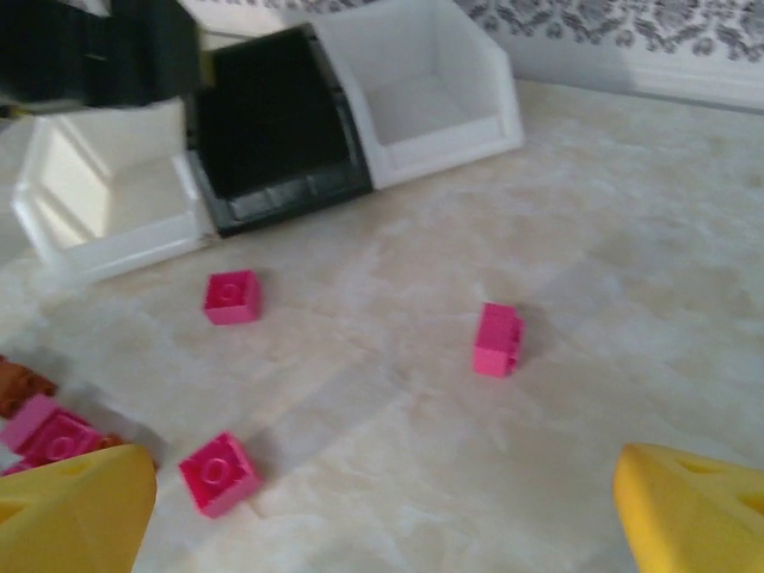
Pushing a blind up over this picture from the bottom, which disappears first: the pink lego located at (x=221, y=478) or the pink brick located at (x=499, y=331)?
The pink lego
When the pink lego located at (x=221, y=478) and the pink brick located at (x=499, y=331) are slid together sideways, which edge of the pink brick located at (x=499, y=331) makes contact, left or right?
Left
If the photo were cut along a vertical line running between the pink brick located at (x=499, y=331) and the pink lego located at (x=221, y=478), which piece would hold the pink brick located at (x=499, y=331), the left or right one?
Right
